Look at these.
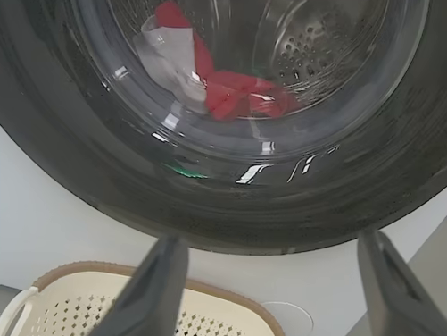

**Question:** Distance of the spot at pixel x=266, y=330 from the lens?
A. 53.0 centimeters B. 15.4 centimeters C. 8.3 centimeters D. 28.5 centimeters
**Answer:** A. 53.0 centimeters

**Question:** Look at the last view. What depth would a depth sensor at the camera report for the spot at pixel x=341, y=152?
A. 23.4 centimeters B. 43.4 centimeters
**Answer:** B. 43.4 centimeters

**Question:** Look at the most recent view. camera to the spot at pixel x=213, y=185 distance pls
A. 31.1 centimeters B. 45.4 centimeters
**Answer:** B. 45.4 centimeters

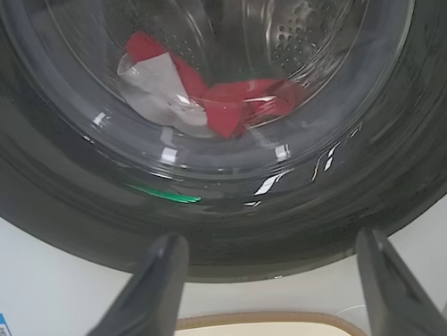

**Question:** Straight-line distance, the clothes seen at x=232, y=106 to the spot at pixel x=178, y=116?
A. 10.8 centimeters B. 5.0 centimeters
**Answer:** B. 5.0 centimeters

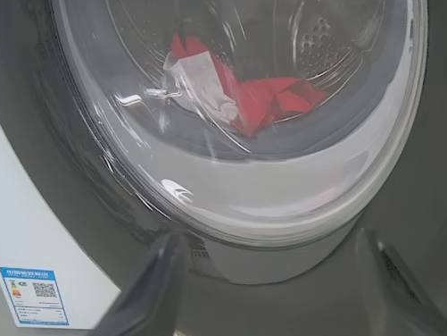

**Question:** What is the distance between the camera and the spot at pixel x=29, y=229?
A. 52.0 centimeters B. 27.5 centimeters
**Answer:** A. 52.0 centimeters

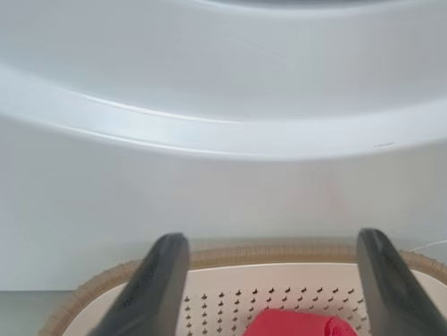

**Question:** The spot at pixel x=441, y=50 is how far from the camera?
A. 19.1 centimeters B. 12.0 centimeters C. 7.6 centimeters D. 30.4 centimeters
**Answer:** A. 19.1 centimeters

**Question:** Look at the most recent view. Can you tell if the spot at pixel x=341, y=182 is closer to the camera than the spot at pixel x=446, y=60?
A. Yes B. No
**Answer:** B. No

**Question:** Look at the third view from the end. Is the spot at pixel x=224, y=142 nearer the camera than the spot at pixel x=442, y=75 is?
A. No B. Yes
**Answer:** A. No

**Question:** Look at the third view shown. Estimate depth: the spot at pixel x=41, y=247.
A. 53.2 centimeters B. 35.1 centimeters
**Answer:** A. 53.2 centimeters

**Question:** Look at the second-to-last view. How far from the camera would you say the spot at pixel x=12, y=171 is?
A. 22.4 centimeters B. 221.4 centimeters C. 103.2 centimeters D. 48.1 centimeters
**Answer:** D. 48.1 centimeters

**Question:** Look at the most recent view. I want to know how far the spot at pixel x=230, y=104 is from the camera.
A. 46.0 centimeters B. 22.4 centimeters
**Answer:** B. 22.4 centimeters

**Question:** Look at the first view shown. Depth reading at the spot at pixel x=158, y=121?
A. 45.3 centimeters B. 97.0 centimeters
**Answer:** A. 45.3 centimeters

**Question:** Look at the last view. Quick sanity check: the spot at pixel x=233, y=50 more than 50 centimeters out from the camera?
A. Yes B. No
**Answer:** B. No

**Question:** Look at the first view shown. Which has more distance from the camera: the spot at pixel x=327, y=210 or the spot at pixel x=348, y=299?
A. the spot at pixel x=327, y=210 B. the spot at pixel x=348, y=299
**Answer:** B. the spot at pixel x=348, y=299

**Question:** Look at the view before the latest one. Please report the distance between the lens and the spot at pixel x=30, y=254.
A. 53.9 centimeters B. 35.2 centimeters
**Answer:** A. 53.9 centimeters

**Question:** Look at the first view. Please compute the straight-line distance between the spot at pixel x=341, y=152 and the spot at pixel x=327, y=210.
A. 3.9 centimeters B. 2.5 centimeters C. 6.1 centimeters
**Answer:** C. 6.1 centimeters

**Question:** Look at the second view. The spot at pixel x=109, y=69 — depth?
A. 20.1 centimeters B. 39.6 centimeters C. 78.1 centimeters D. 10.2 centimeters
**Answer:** B. 39.6 centimeters

